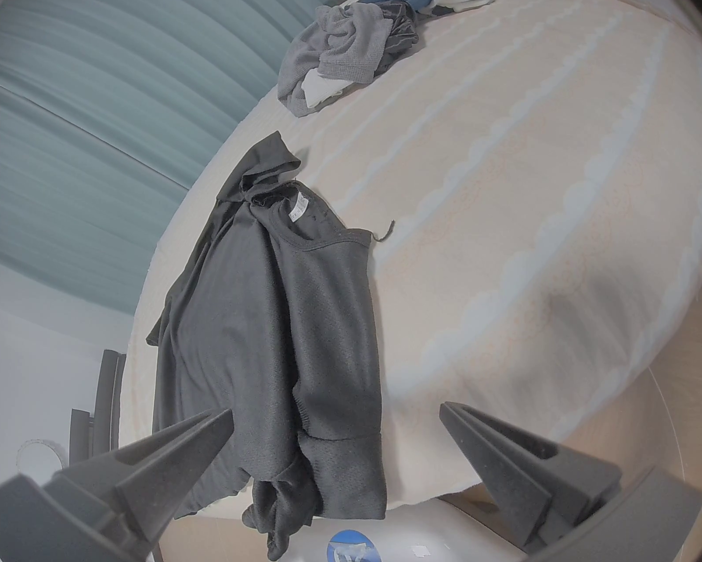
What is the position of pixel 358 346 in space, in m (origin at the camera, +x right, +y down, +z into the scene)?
(0.005, 0.038, 0.131)

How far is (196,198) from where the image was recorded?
2.505 feet

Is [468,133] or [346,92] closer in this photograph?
[468,133]

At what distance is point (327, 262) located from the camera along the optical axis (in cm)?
17.4

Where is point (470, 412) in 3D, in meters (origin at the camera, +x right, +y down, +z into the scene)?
(0.047, 0.049, 0.074)

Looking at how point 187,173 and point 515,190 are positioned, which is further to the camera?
point 187,173

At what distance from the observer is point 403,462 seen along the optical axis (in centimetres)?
10.2

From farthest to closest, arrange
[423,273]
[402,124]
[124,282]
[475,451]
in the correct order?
[124,282] > [402,124] > [423,273] > [475,451]

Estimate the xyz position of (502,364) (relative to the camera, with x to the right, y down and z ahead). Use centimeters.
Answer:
(7.4, 3.9, 9.5)

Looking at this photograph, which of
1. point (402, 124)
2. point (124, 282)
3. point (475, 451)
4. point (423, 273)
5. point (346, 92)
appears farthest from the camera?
point (124, 282)

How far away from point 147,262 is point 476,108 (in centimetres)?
233.6

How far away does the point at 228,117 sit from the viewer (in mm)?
1143

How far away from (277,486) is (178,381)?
27.6cm

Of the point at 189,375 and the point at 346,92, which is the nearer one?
the point at 189,375

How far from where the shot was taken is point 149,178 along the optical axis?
1.142 meters

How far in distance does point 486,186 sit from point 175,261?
728mm

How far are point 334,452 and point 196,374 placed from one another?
0.238 m

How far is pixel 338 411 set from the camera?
117mm

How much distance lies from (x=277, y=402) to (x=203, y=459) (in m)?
0.078

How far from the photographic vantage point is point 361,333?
13.4 centimetres

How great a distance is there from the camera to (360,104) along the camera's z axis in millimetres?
266

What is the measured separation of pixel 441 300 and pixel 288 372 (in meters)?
0.113

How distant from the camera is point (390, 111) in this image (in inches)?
8.69
